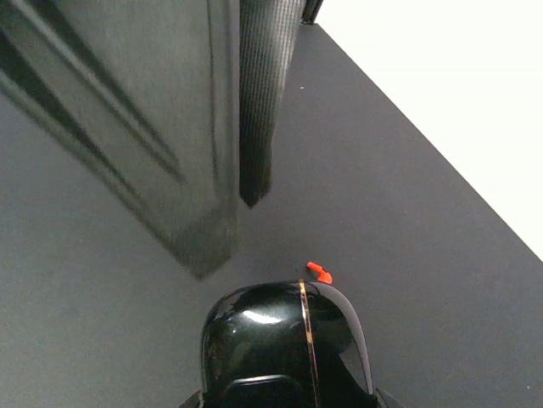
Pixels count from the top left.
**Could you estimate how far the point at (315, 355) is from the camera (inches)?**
around 3.6 in

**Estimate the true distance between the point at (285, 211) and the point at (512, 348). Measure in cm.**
around 32.0 cm

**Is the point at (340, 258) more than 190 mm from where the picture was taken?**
yes

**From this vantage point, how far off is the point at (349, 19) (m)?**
around 0.762 m

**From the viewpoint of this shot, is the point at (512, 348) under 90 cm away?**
yes

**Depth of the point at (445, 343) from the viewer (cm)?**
around 40.2 cm

